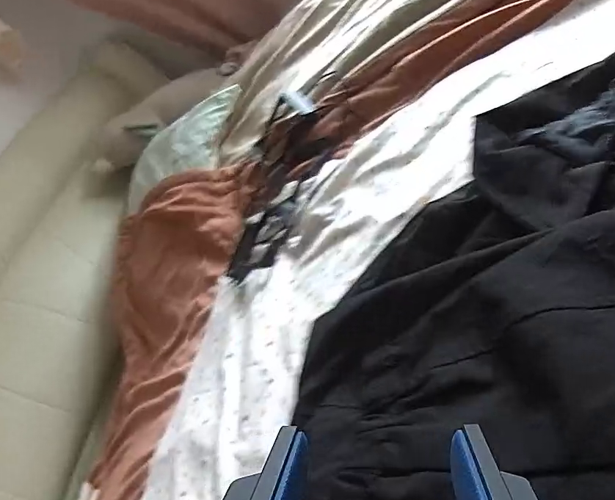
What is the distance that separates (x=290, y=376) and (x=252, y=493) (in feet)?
0.999

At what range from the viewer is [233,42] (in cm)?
138.7

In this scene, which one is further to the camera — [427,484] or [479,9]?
[479,9]

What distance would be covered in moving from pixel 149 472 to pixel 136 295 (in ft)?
1.344

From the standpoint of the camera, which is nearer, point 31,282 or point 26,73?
point 31,282

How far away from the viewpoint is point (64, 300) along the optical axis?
3.250 feet

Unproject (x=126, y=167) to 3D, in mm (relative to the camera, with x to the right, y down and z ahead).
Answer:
(-524, -251, 1225)

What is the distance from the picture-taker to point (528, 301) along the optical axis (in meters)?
0.188

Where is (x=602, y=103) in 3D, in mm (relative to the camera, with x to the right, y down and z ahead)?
(190, -107, 246)

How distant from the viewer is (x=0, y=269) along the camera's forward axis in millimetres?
965

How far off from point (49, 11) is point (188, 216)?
4.293 ft

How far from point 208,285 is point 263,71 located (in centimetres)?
53.1

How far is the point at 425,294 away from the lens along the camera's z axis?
26.4 centimetres

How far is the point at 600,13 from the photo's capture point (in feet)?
1.053

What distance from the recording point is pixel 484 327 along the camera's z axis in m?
0.209

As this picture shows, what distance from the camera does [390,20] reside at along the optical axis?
61.8 cm

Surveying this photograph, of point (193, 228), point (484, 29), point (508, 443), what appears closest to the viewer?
point (508, 443)

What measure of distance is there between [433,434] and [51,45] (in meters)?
1.879

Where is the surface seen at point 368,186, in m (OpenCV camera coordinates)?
(0.063, -0.069, 0.480)

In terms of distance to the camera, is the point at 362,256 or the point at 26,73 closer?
the point at 362,256

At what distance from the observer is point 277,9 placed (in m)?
1.270

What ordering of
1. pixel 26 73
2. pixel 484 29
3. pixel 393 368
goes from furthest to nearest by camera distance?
pixel 26 73, pixel 484 29, pixel 393 368

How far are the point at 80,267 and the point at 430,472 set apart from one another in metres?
1.088
